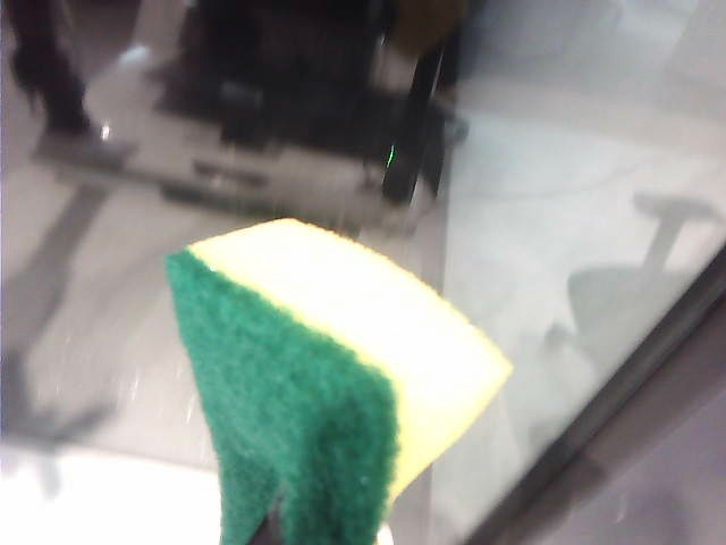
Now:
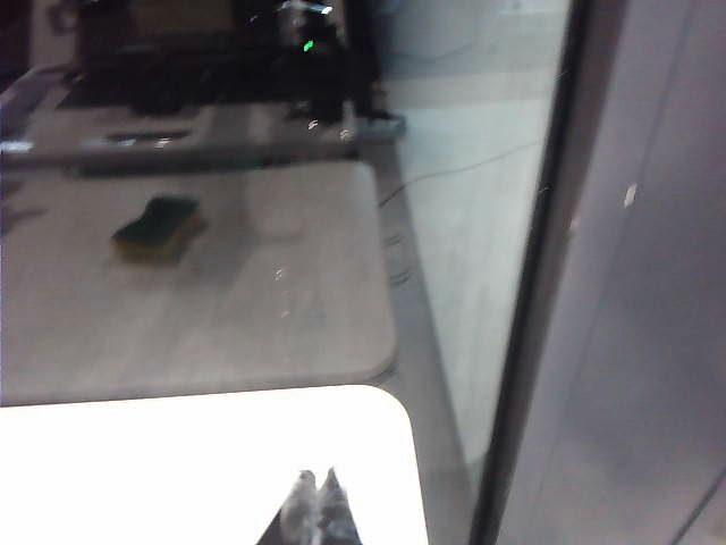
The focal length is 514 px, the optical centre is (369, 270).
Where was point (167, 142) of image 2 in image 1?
[243, 187]
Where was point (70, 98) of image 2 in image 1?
[166, 98]
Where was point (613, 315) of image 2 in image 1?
out of view
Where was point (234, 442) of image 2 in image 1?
out of view
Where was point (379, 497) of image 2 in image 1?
out of view
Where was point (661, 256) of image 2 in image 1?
out of view
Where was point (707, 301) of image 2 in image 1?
out of view
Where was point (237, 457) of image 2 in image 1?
out of view
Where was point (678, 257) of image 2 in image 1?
out of view
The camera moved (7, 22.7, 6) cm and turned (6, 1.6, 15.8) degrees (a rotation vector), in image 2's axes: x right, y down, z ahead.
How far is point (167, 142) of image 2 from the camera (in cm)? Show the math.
Same point in image 1: (243, 187)
Lens distortion: small
Corrected for the turn = (243, 187) rotated by (-6, -1.6, -15.8) degrees = (218, 280)
Parallax in y = 280 - 142 = 138 px
Pixels from centre = 280 - 270 = 10 px
Depth = (focal length × move down - pixels from centre × move ahead) / parallax = (514 × 22.7 - 10 × 6) / 138 = (11667.8 - 60) / 138 = 11607.8 / 138 = 84.1 cm
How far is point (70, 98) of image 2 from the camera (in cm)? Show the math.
Same point in image 1: (166, 98)
Lens distortion: small
Corrected for the turn = (166, 98) rotated by (-6, -1.6, -15.8) degrees = (123, 216)
Parallax in y = 216 - 98 = 118 px
Pixels from centre = 216 - 270 = -54 px
Depth = (focal length × move down - pixels from centre × move ahead) / parallax = (514 × 22.7 - (-54) × 6) / 118 = (11667.8 - (-324)) / 118 = 11991.8 / 118 = 101.6 cm
